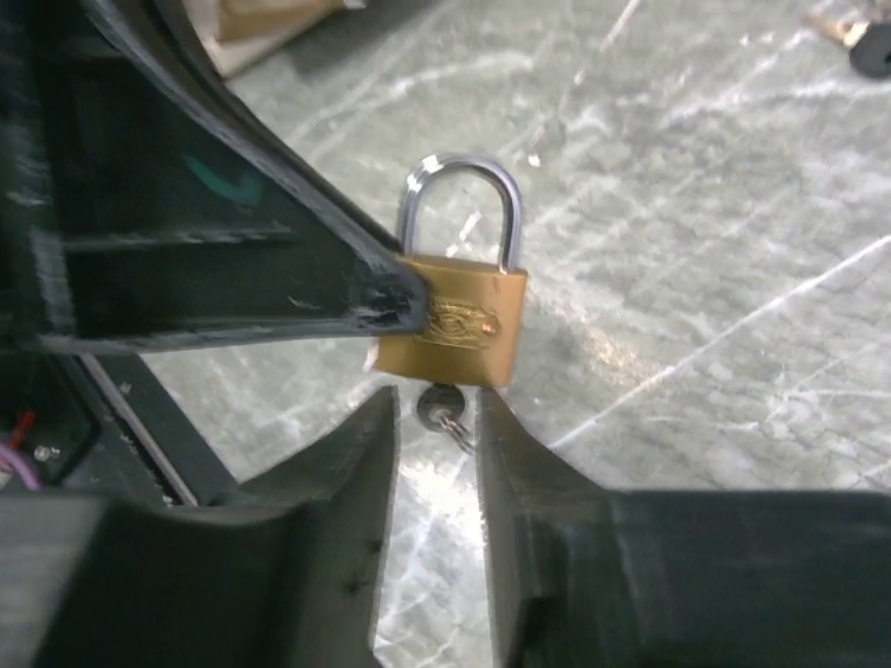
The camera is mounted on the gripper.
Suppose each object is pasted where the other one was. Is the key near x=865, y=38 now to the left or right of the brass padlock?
left
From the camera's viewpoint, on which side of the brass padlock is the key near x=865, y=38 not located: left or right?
left
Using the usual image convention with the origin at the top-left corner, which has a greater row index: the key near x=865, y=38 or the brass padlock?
the brass padlock
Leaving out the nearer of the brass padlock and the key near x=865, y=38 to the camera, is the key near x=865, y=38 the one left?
yes
